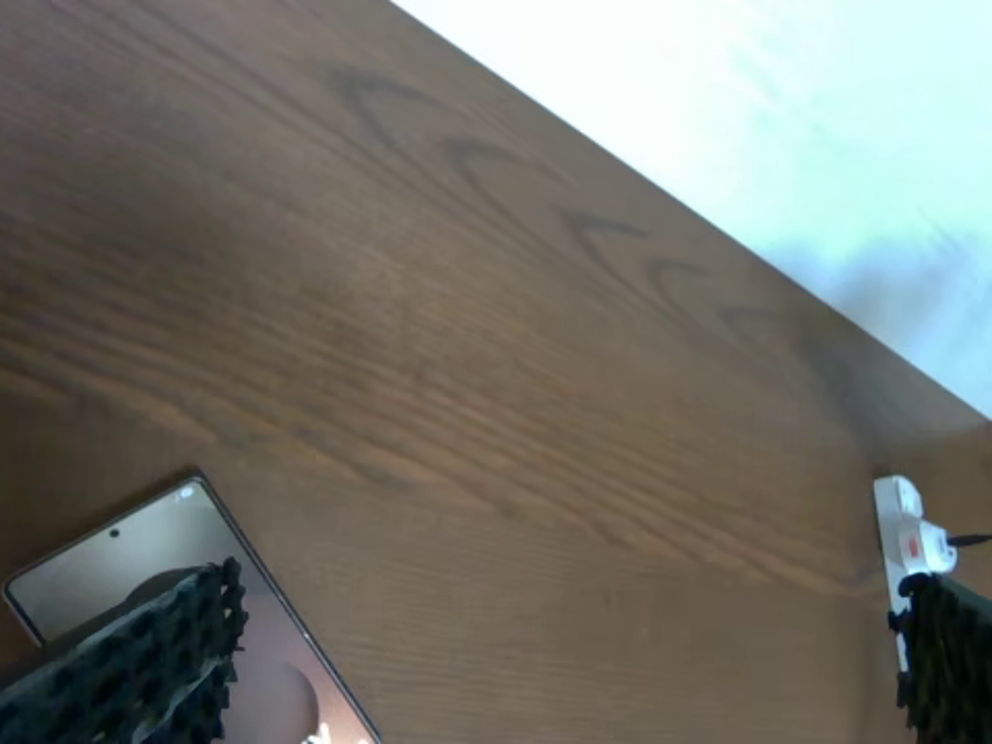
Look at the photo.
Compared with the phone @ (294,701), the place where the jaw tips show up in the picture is higher.
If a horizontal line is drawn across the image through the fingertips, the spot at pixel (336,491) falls above it.
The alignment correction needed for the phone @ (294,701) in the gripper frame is 13.0 centimeters to the left and 19.0 centimeters down.
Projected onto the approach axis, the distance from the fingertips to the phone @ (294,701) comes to 13.1 centimeters.
